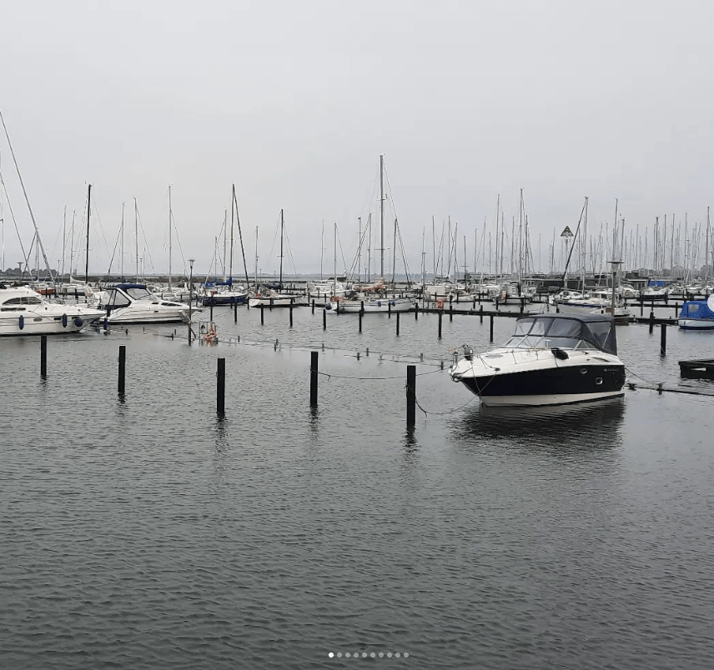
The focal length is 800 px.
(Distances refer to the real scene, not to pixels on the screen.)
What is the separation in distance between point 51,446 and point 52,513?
614 cm

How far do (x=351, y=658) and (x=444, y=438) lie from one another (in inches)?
509

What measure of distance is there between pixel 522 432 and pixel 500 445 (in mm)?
1750

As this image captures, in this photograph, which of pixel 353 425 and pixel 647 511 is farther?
pixel 353 425

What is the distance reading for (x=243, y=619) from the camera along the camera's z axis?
11.4m

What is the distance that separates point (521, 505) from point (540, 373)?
34.3ft

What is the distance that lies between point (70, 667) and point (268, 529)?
17.8 feet

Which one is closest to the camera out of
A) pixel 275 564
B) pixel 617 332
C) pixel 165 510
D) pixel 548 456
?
pixel 275 564

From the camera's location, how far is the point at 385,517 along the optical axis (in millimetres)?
15938

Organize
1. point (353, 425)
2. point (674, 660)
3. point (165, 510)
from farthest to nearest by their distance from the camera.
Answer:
1. point (353, 425)
2. point (165, 510)
3. point (674, 660)

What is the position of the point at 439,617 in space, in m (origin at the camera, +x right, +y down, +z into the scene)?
(1.20, 4.10, 11.55)

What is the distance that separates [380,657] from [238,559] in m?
3.89

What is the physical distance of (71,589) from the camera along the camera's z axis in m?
12.3

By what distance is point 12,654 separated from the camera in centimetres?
1035

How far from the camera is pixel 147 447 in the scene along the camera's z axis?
848 inches

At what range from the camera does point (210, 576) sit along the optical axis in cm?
1289

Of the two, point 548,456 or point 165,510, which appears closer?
point 165,510

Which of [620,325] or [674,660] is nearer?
[674,660]

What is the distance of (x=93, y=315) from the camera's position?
5944 centimetres

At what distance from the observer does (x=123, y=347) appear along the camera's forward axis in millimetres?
29328

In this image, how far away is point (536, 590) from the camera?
40.9 ft

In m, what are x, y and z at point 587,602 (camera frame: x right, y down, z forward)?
(3.49, 4.05, 12.07)

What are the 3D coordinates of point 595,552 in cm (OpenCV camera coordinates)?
(420, 384, 1405)
